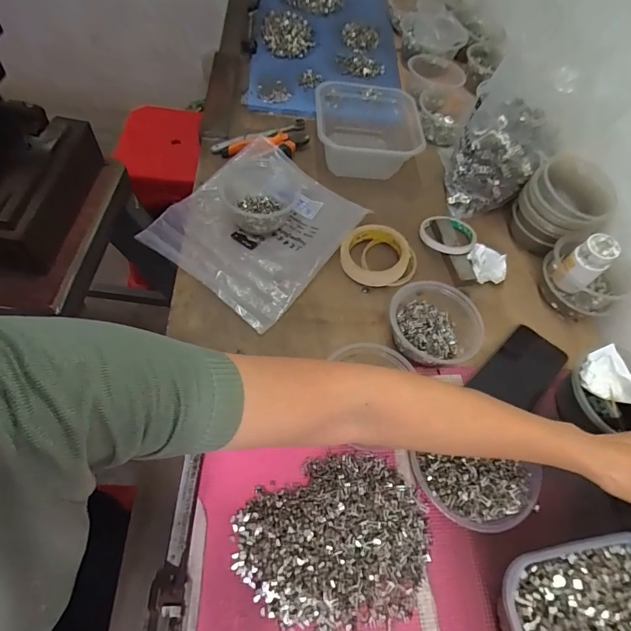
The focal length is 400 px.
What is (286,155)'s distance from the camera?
0.659 meters

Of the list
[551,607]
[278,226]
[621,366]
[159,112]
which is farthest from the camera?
[159,112]

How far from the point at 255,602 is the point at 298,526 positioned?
73 mm

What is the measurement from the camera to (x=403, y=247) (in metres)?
0.585

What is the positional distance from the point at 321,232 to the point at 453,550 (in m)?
0.431

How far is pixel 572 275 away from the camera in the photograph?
542 millimetres

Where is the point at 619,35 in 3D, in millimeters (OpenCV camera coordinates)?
(429, -396, 566)

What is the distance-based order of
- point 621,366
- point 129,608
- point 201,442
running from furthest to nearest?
point 621,366
point 129,608
point 201,442

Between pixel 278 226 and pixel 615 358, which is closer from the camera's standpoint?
pixel 615 358

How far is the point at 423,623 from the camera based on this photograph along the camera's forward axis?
37.9 centimetres

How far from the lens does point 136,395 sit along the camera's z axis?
221mm

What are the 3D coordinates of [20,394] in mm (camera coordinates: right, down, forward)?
(-138, 37, 187)

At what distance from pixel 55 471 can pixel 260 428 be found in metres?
0.121

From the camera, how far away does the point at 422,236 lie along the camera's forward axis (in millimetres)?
619

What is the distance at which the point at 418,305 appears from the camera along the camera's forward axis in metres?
0.532

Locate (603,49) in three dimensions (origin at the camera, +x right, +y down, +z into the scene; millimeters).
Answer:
(418, -387, 583)

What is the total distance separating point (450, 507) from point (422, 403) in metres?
0.133

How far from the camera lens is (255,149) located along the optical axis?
63.8 centimetres

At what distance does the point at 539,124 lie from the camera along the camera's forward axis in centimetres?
62.9

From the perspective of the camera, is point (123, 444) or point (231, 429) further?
point (231, 429)

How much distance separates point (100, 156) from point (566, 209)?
0.734 metres

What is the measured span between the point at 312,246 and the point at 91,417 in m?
0.424

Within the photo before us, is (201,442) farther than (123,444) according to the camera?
Yes
